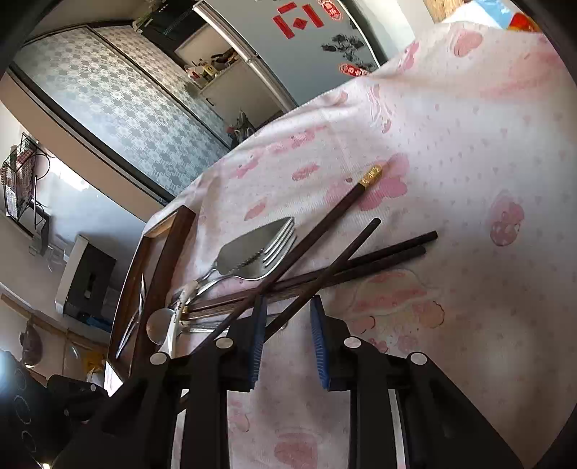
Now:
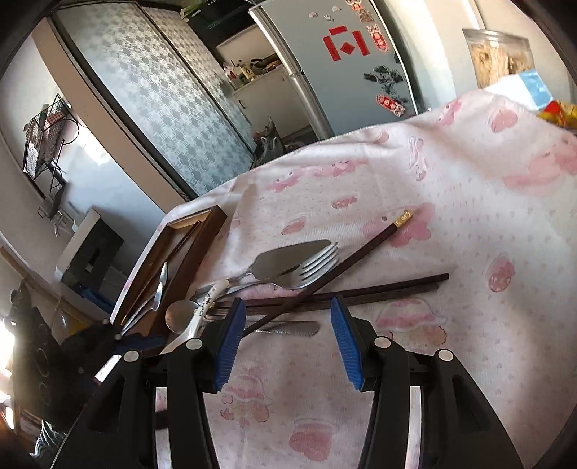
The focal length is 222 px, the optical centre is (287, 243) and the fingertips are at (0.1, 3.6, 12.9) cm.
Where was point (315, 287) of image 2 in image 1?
[277, 273]
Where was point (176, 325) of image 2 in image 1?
[156, 336]
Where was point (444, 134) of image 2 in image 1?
[406, 76]
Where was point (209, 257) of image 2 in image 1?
[182, 260]
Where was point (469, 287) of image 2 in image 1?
[465, 245]
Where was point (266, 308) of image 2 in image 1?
[232, 305]
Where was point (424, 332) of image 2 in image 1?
[415, 311]
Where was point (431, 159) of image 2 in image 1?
[391, 102]
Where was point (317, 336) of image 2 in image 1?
[286, 330]
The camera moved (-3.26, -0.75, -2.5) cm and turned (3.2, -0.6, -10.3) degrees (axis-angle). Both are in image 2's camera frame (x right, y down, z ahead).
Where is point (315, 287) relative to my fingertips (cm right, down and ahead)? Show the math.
Same point in image 1: (277, 273)
Lens distortion: small
Without the rotation = (277, 273) rotated by (-3.2, 0.6, 10.3) degrees = (273, 284)
Shift in x = 273 - 315 = -42 px
Pixels from centre = 273 - 287 = -14 px
Depth = (focal length × move right - pixels from centre × move ahead) / shift = (222 × (-3.26) - (-14) × (-2.5)) / (-42) = (-723.72 - 35) / (-42) = -758.72 / (-42) = 18.1 cm
Right of the camera = (x - centre x) × depth / focal length = (315 - 287) × 18.1 / 222 = 2.3 cm
Down from the camera = (y - centre y) × depth / focal length = (287 - 243) × 18.1 / 222 = 3.6 cm
Offset = (right, down, depth) - fingertips = (2.3, 3.6, 18.1) - (0.1, 3.6, 12.9) = (2.2, 0.0, 5.2) cm
Would closing now pinch that exact spot? no
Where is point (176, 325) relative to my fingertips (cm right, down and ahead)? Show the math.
Same point in image 1: (156, 336)
Lens distortion: too large to triangulate
Depth by eye ≈ 22.2 cm
Right of the camera ≈ -12.9 cm
Down from the camera ≈ 9.6 cm
Offset = (right, down, depth) - fingertips = (-12.9, 9.6, 22.2) - (0.1, 3.6, 12.9) = (-13.0, 6.0, 9.3) cm
Would closing now pinch that exact spot? no
